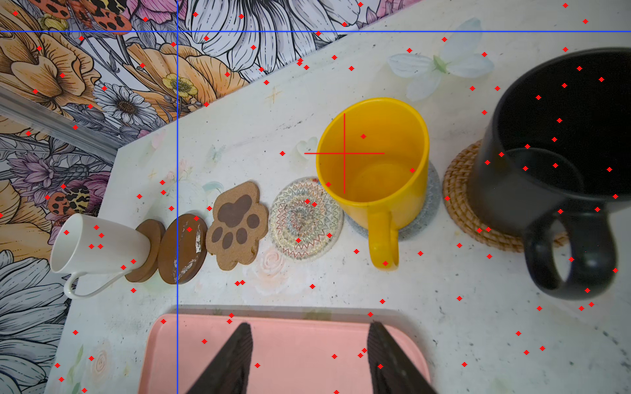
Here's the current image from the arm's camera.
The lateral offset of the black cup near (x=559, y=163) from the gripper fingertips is 0.206 m right.
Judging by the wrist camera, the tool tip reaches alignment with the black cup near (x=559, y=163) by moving up.
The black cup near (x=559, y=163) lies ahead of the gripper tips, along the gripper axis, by 0.113 m.
